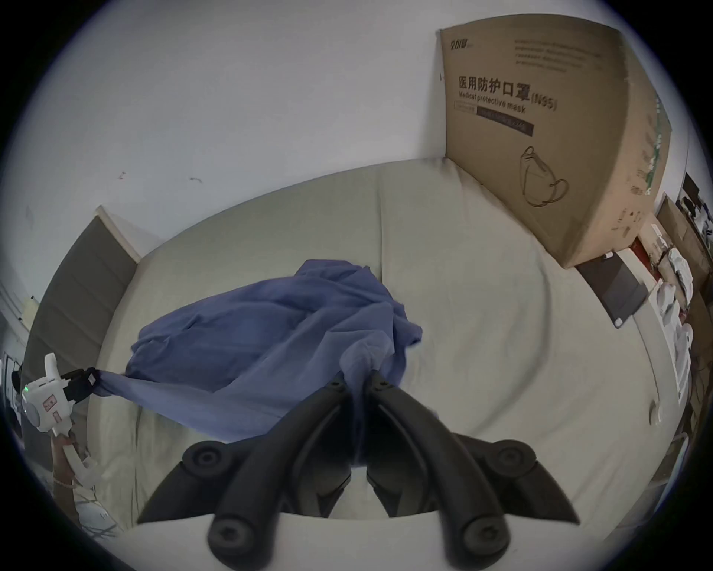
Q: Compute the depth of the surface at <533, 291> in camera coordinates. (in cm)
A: The depth is 26.9 cm.
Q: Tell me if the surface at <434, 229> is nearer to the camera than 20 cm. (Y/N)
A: N
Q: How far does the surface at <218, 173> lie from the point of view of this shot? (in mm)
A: Somewhere near 571 mm.
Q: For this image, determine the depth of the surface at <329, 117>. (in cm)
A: 51.7 cm or so.
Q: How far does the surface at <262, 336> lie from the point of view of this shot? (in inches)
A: That's 10.3 in.
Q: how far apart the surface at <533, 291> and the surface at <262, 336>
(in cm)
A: approx 42.4 cm
